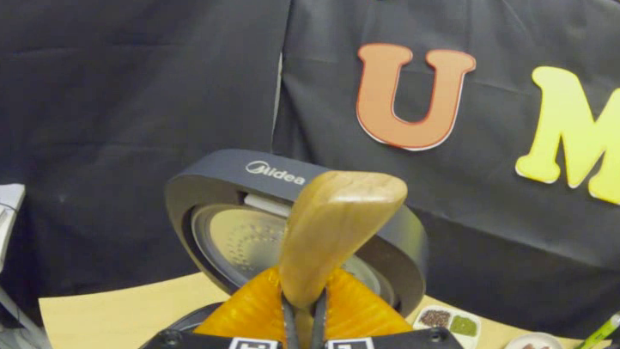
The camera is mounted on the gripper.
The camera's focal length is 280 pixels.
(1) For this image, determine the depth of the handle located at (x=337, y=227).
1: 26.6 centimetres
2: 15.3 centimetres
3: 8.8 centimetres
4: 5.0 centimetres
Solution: 3
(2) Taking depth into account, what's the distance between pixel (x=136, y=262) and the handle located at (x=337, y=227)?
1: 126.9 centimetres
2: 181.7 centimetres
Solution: 1
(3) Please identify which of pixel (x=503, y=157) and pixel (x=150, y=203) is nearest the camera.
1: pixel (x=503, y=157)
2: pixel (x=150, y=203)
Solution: 1
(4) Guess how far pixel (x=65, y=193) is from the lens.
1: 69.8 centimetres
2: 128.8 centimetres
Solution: 1
